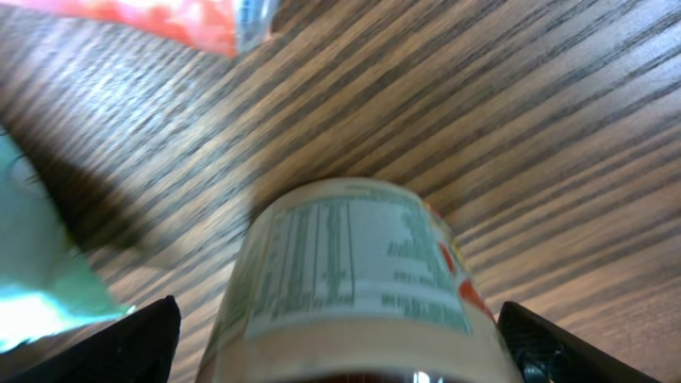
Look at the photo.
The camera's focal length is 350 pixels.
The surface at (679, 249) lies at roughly 0.114m from the camera.
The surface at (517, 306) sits 0.086m from the camera.
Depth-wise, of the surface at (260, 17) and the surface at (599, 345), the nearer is the surface at (260, 17).
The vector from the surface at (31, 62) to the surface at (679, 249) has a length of 0.197m.
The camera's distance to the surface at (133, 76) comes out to 0.085m.
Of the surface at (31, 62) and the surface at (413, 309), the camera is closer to the surface at (413, 309).
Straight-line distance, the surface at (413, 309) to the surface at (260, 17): 0.069m.
